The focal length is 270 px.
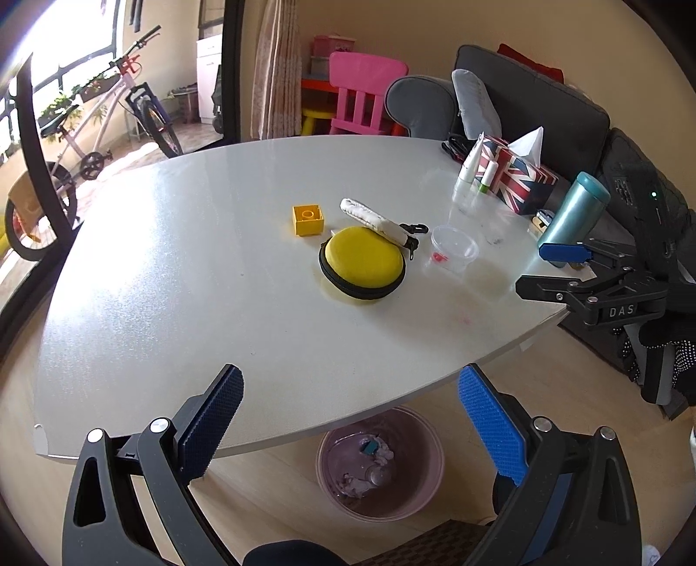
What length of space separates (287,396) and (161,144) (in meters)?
1.526

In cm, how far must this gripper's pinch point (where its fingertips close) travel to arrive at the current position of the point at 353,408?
7.8

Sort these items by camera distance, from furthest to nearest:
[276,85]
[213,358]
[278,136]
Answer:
[278,136], [276,85], [213,358]

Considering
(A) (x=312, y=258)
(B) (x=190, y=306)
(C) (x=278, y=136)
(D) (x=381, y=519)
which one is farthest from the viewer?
(C) (x=278, y=136)

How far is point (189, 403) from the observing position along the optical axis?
78 millimetres

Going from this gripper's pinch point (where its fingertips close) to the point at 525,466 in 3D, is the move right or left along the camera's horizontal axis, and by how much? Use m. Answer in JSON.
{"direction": "right", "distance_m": 0.050}

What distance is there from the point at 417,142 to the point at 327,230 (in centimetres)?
45.2

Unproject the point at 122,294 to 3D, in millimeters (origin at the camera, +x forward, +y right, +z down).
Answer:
(214, -252, -1)

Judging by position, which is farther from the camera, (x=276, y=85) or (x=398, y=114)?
(x=276, y=85)

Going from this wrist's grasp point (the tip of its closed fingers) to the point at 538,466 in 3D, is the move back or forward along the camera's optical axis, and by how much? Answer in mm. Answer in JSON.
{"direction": "back", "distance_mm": 83}

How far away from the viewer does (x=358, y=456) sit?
0.532 metres

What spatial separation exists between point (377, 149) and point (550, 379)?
919 millimetres

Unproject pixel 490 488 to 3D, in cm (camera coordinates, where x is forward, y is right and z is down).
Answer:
(50.1, 36.8, 51.4)

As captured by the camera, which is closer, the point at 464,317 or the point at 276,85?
the point at 464,317

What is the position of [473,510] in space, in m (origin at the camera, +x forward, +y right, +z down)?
(0.465, 0.310, 0.548)

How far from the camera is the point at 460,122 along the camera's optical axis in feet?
2.078

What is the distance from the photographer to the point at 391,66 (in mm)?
799

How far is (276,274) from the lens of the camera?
26.0 centimetres

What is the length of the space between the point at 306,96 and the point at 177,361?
156.1 cm

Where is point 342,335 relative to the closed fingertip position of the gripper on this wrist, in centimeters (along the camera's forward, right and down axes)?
(9.7, -0.7, 0.0)

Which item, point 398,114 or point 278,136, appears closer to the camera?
point 398,114

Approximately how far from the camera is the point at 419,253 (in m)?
0.308

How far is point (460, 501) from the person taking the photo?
48.2 centimetres

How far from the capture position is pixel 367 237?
25.1 cm

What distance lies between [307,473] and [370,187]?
1.969ft

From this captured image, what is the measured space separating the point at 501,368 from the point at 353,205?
748 mm

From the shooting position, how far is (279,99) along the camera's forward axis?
3.517 ft
